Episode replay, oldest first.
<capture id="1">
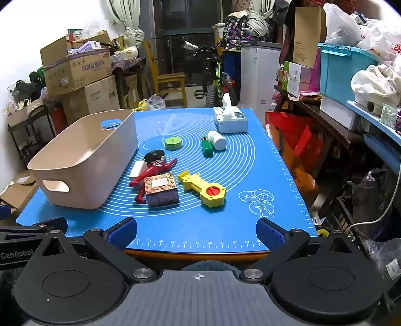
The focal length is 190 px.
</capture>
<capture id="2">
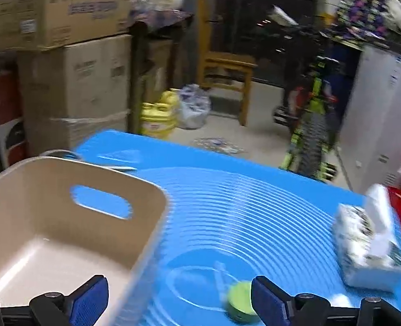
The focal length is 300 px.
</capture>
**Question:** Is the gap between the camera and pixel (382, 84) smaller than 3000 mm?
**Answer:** yes

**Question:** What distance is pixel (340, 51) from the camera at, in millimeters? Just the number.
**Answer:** 1847

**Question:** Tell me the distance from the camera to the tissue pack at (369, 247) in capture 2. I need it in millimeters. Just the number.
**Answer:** 351

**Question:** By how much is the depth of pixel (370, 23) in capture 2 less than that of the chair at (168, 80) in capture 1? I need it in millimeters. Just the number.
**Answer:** 360

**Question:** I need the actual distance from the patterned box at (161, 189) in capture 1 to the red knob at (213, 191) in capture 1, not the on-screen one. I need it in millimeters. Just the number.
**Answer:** 96

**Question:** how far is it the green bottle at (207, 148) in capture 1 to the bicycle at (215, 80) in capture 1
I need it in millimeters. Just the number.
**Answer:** 1069

